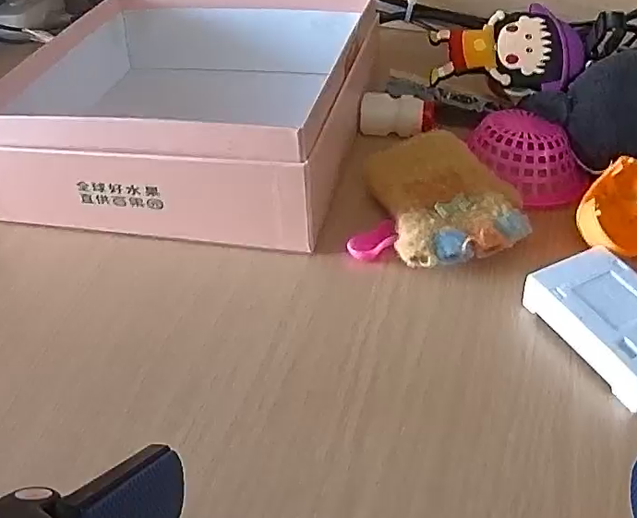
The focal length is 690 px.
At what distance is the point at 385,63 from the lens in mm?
480

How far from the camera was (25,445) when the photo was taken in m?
0.243

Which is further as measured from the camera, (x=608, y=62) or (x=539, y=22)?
(x=539, y=22)

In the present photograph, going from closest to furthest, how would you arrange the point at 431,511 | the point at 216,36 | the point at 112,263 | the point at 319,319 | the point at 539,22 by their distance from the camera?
the point at 431,511, the point at 319,319, the point at 112,263, the point at 539,22, the point at 216,36

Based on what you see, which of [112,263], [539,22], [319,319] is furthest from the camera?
[539,22]

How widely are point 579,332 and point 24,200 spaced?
274 millimetres

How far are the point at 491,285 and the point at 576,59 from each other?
165 millimetres

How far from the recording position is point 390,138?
15.64 inches

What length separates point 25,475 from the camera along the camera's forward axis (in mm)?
232

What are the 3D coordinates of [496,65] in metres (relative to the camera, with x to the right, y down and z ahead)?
(0.100, -0.112, 0.378)

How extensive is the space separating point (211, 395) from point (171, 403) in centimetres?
1.6

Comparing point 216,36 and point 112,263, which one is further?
point 216,36

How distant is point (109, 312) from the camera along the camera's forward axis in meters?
0.296

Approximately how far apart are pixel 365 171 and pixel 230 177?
8.1cm

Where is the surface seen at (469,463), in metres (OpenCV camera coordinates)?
(0.051, 0.070, 0.227)

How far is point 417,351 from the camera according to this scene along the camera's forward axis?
0.882 ft

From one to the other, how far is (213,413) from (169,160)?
114 mm

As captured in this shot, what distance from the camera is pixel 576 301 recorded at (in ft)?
0.857

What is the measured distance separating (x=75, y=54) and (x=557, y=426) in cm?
36.0

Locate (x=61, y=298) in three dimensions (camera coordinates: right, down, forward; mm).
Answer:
(-120, 17, 305)

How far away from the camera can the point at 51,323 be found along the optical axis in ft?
0.964

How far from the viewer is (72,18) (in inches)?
23.07

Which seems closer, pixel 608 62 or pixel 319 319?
pixel 319 319
